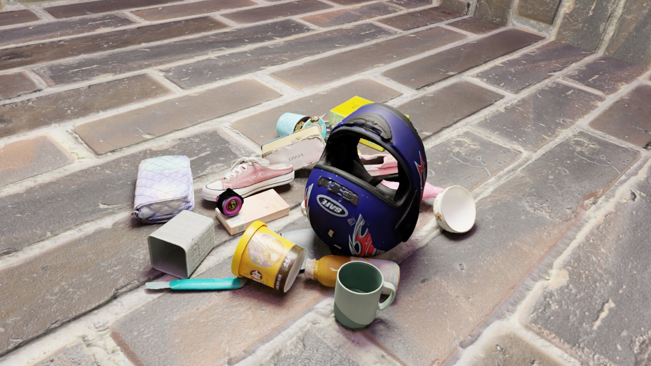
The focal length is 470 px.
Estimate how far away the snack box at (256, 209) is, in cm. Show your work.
Edge pixels: (221, 223), (284, 200)
True size ≈ 16.0 cm
Size in the image = sqrt((284 - 221)^2 + (223 - 200)^2) = 67 px
Distance = focal length * true size / size in the image = 470 * 16.0 / 67 = 112.2 cm
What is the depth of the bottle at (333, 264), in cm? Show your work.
Edge pixels: (304, 270), (400, 272)
True size ≈ 19.3 cm
Size in the image = sqrt((400 - 304)^2 + (272 - 270)^2) = 96 px
Distance = focal length * true size / size in the image = 470 * 19.3 / 96 = 94.5 cm
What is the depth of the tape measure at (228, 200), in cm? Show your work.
Edge pixels: (219, 195), (239, 211)
True size ≈ 6.0 cm
Size in the image = sqrt((239 - 219)^2 + (211 - 195)^2) = 26 px
Distance = focal length * true size / size in the image = 470 * 6.0 / 26 = 108.5 cm
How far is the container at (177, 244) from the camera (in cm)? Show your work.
Edge pixels: (183, 210), (183, 278)
True size ≈ 14.3 cm
Size in the image = 278 - 210 = 68 px
Distance = focal length * true size / size in the image = 470 * 14.3 / 68 = 98.8 cm
